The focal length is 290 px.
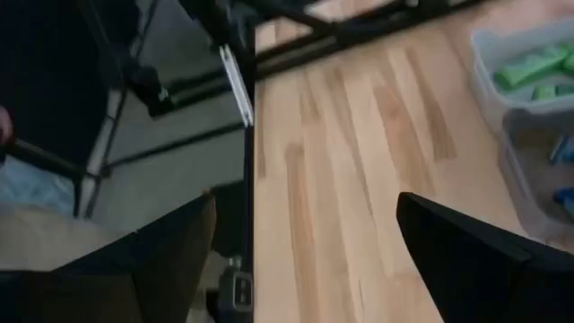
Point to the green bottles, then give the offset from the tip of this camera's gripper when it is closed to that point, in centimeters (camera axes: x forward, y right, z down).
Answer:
[529,66], offset (30.3, 33.8, -15.2)

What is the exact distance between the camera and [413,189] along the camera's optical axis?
40.4cm

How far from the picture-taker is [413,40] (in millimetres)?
530

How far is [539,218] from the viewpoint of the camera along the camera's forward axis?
0.934ft

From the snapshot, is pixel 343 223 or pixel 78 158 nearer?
pixel 343 223

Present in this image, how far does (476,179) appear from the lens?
0.38 m

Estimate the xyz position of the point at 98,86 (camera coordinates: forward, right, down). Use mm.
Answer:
(2403, -1549, -614)

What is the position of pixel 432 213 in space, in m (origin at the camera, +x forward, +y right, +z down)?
(0.086, 0.044, 0.016)

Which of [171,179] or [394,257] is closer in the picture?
[394,257]

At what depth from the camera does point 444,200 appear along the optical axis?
1.256ft

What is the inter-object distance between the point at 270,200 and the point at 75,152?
86.27 inches

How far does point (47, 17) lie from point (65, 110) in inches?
27.03

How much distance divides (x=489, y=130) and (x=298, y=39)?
408 millimetres

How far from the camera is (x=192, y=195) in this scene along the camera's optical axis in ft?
5.56

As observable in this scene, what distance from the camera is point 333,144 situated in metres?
0.49

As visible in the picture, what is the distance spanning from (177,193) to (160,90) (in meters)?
1.19

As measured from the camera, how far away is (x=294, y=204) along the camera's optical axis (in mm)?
465
